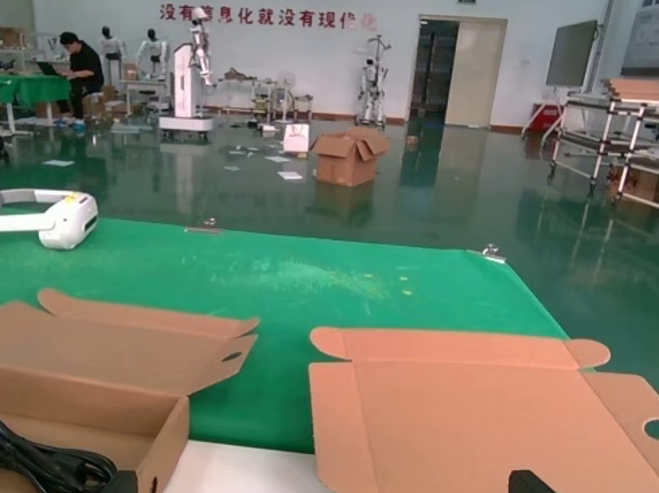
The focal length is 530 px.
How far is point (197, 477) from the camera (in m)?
0.462
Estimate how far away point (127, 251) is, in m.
0.903
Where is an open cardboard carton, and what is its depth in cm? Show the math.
Pixel: (349, 157)
Endpoints: (316, 156), (381, 156)
Size in pixels = 381 - 316 = 65 px
True size ≈ 51.8 cm
Distance = focal length * true size / size in pixels = 530 * 51.8 / 65 = 422.4 cm
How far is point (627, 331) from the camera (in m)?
2.427
